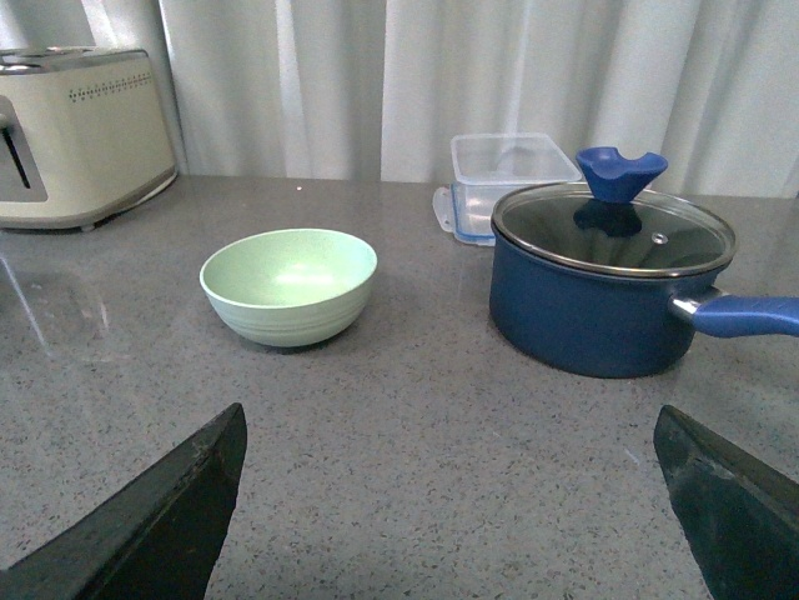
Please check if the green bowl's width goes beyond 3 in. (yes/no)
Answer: Yes
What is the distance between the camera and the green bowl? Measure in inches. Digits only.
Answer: 16.9
